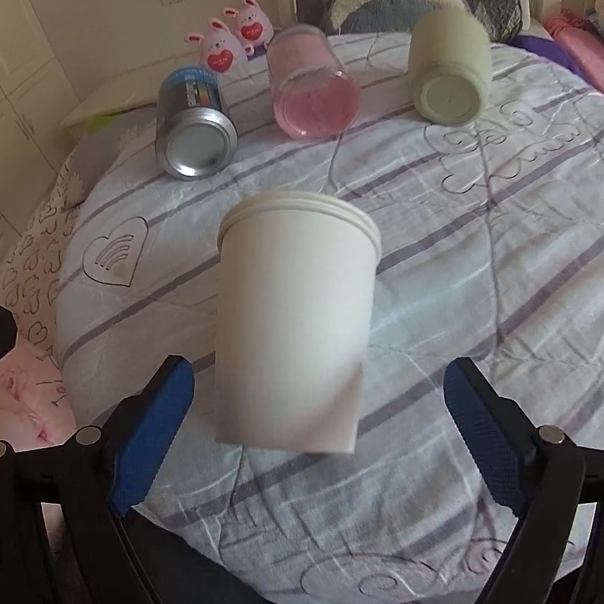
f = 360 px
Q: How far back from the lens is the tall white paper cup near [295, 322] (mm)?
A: 129 mm
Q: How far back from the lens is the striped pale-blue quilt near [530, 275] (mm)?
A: 175 mm
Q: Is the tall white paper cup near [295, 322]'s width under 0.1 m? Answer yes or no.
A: yes
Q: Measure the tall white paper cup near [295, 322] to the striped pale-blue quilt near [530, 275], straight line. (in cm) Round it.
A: 13 cm
